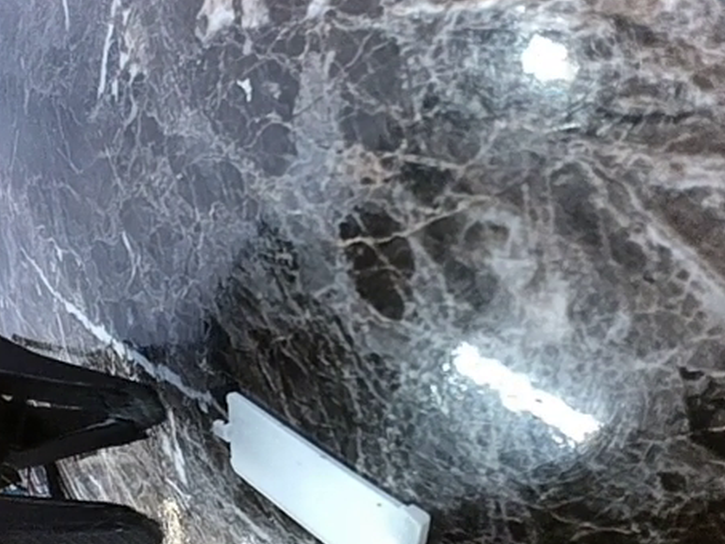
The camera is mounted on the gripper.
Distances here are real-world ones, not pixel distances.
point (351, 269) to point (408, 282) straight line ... 0.013 m
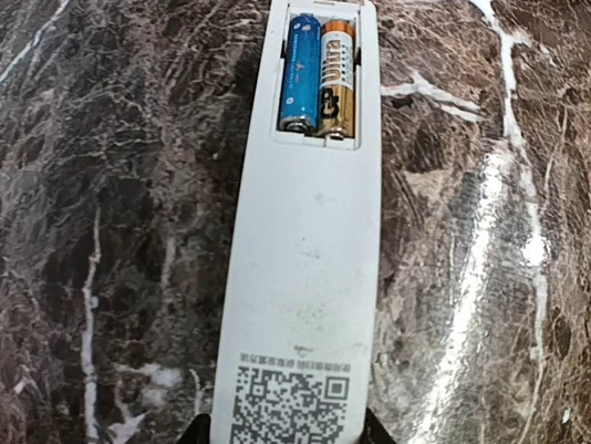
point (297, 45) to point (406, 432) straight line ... 0.130 m
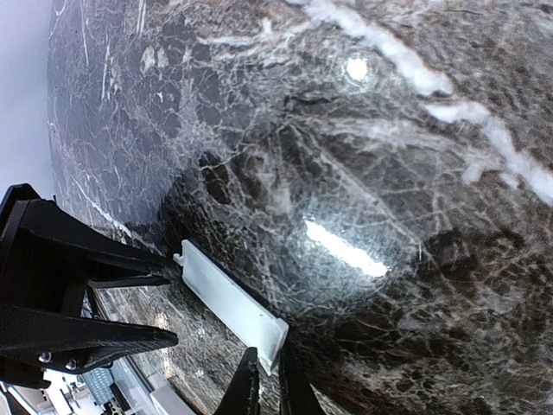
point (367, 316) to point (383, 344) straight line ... 0.009 m
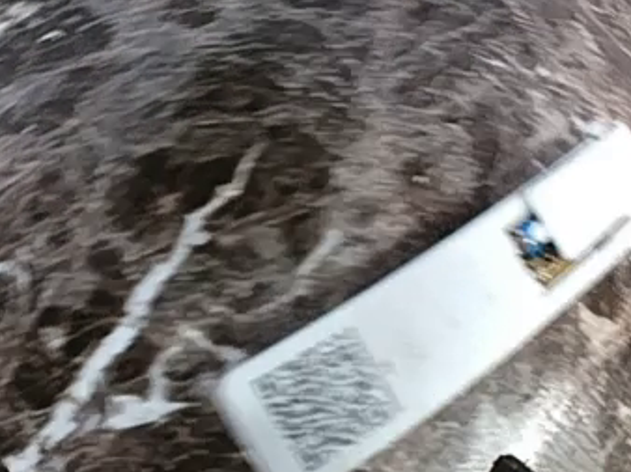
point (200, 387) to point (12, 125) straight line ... 0.095 m
